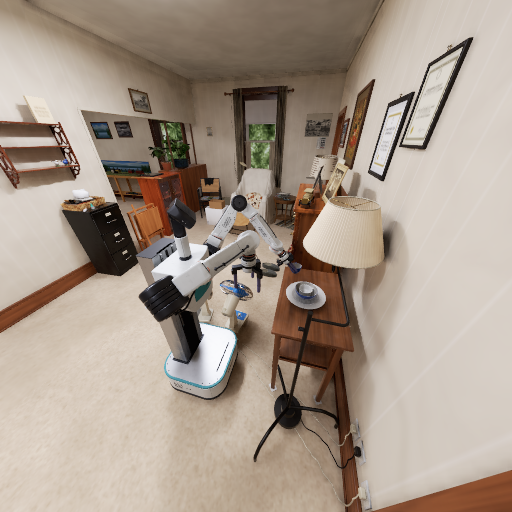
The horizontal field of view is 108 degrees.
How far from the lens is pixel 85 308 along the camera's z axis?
222.1 centimetres

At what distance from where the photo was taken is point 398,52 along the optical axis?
4.036 ft

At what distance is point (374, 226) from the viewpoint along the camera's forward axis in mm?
898

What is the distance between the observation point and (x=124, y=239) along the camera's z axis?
271.5 cm

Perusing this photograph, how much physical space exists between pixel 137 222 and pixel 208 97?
3.580 meters

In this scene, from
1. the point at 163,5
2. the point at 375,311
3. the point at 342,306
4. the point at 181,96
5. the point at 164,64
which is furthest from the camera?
the point at 181,96

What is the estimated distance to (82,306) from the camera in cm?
224.7

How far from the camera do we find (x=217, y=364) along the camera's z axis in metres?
1.420

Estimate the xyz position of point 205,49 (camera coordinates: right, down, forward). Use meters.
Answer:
(-0.771, -3.154, 2.812)

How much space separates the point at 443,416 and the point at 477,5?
133.2 centimetres

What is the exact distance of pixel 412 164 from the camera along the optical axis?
0.879 metres

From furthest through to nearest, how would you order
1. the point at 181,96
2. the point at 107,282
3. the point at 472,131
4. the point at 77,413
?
the point at 181,96 → the point at 107,282 → the point at 77,413 → the point at 472,131

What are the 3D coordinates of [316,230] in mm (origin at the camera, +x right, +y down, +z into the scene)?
(339, -143, 1031)

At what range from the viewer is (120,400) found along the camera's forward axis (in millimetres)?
1440

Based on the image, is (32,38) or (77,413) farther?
(32,38)

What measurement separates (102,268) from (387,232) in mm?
3466

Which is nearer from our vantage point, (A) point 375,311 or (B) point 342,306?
(A) point 375,311

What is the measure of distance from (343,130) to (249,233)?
3.259m

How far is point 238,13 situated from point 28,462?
4.223 m

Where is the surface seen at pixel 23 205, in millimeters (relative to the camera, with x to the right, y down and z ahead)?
(-2517, -547, 1993)

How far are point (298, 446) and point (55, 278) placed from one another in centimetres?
320.6

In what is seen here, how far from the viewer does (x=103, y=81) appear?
257.0cm

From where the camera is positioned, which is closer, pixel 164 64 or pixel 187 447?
pixel 187 447
